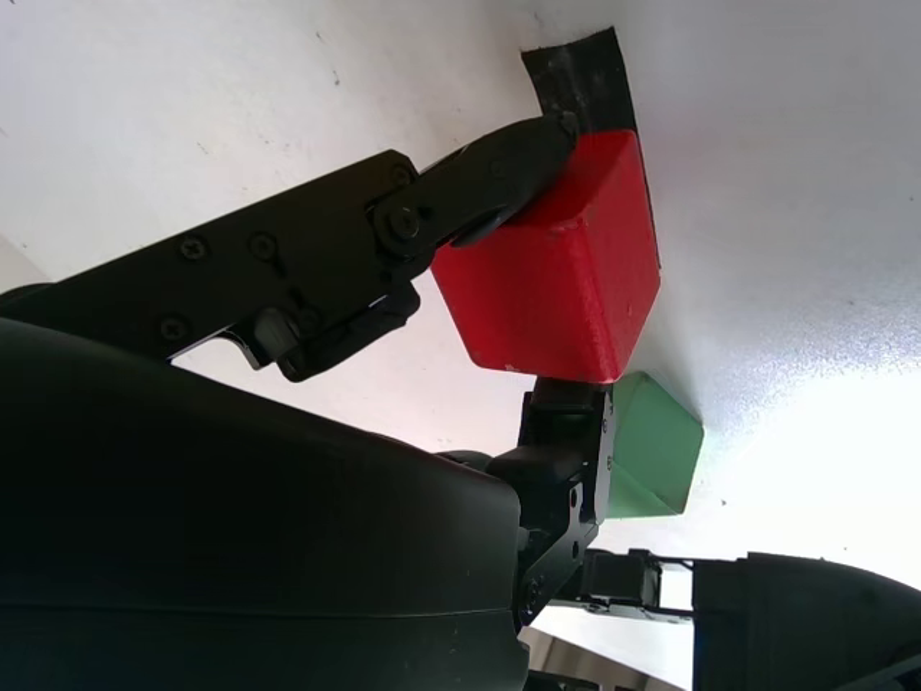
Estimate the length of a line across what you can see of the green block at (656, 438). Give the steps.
Physical span ≈ 5.8 cm
Edges: (654, 516), (659, 385)
Span in the image = √((659 − 654)² + (516 − 385)²) = 131 px
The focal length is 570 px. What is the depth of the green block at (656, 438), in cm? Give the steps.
Depth = focal length × physical span ÷ span in the image = 570 × 5.8 ÷ 131 = 25.2 cm
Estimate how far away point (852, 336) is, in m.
0.194
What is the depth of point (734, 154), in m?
0.164
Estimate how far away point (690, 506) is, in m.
0.327
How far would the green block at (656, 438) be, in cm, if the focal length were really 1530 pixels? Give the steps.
Depth = focal length × physical span ÷ span in the image = 1530 × 5.8 ÷ 131 = 67.7 cm
